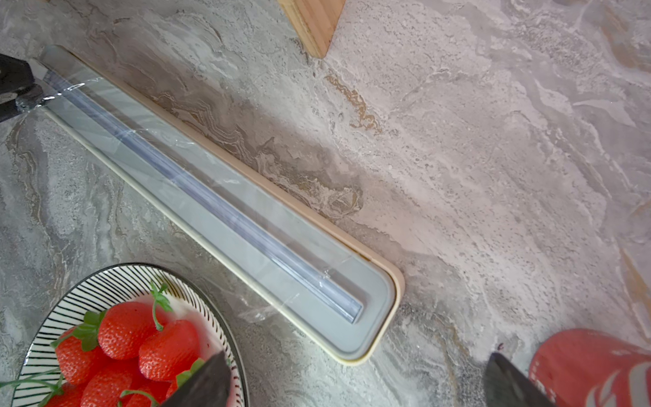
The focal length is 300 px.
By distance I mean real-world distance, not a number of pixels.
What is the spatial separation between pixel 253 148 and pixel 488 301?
0.717ft

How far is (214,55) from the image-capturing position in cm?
30.5

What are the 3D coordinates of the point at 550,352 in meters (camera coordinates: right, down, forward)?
(0.125, 0.077, 0.156)

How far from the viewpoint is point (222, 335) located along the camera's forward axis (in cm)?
22.5

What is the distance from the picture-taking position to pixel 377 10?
25.5 centimetres

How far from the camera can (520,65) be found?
0.210m

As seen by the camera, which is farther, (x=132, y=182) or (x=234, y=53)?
(x=234, y=53)

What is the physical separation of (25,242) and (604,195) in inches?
20.43

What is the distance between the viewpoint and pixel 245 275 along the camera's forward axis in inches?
7.33

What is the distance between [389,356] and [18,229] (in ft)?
1.315

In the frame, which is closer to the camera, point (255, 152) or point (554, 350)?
point (554, 350)

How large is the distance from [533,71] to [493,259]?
0.133m

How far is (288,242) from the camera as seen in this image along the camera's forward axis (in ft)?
0.594

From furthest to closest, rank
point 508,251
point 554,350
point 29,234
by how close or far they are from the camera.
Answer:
point 29,234
point 508,251
point 554,350

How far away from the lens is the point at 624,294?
0.168 meters

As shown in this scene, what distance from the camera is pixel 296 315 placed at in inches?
6.72

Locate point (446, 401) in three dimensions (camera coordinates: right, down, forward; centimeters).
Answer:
(8.0, 12.1, 19.1)

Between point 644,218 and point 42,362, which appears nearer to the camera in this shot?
point 644,218

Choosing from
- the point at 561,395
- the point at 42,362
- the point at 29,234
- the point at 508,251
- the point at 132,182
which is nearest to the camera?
the point at 561,395

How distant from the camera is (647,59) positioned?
0.602 feet

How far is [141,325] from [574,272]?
305 millimetres

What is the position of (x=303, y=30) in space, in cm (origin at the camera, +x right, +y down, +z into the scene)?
(-1.6, -12.5, 23.4)

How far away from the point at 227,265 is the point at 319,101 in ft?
0.480
